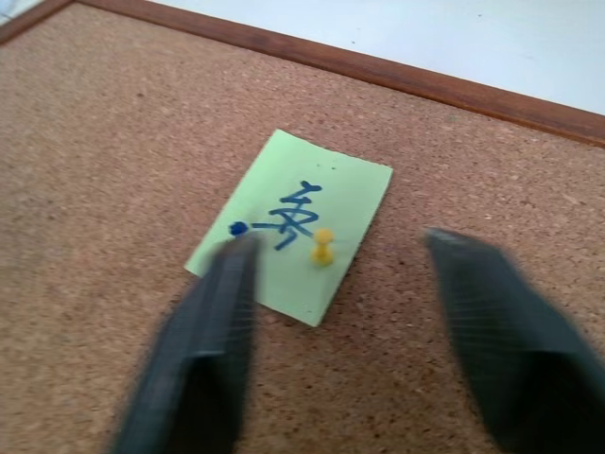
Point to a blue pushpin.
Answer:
(237, 228)

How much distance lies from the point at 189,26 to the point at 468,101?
159 millimetres

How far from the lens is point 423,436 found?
0.313 ft

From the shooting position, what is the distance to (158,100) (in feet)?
0.589

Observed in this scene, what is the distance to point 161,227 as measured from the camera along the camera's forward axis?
0.137 metres

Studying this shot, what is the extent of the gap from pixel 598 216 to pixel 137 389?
0.151 meters

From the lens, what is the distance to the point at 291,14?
0.761ft

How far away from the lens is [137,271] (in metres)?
0.128

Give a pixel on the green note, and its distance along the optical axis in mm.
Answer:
(294, 222), 133 mm

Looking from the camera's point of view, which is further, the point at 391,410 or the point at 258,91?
the point at 258,91

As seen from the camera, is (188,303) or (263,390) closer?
(188,303)

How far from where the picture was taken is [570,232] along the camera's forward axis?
0.126 meters

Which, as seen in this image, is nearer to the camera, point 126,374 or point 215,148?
point 126,374

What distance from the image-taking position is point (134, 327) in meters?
0.117

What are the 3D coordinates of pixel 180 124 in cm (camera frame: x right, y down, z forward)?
(-5.4, -4.6, 16.9)

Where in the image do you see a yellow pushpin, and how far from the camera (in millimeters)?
(321, 248), 126 millimeters

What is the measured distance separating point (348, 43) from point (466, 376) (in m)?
0.190

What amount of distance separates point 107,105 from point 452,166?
0.162m

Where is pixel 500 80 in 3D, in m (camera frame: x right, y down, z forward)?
(0.101, -0.073, 0.185)

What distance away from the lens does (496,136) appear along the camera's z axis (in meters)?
0.152
